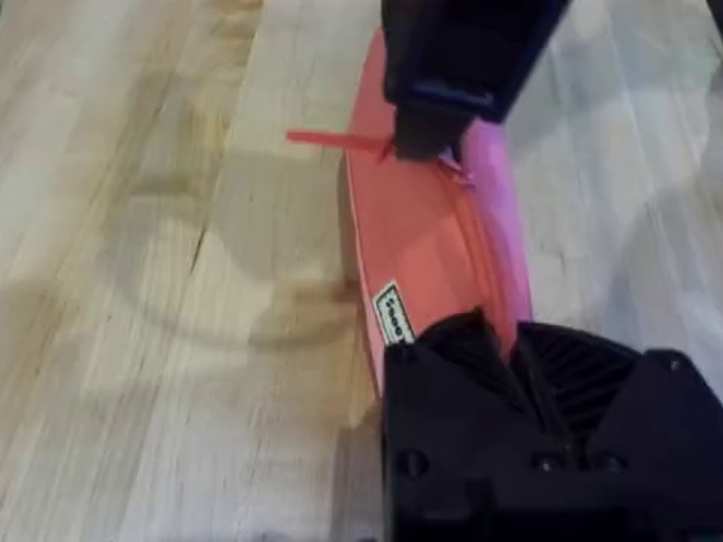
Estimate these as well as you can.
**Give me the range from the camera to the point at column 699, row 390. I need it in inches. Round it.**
That's 6 in.

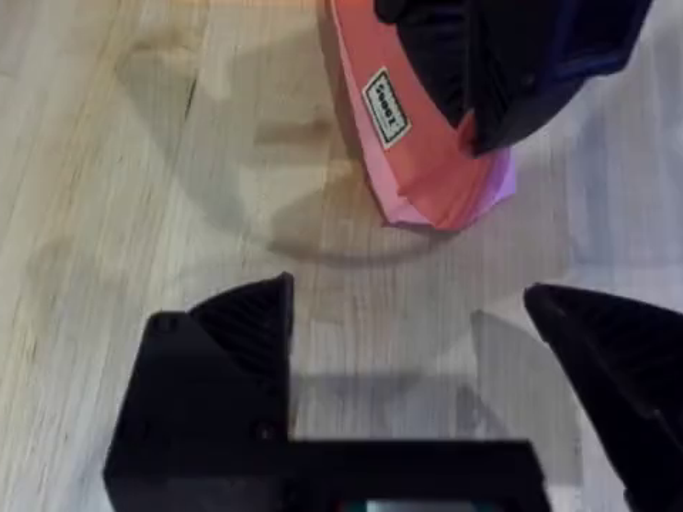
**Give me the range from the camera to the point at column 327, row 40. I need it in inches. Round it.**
That's 13 in.

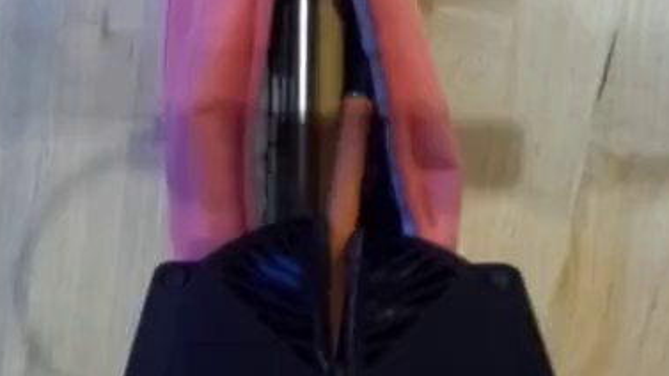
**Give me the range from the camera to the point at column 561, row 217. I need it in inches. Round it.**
That's 11 in.

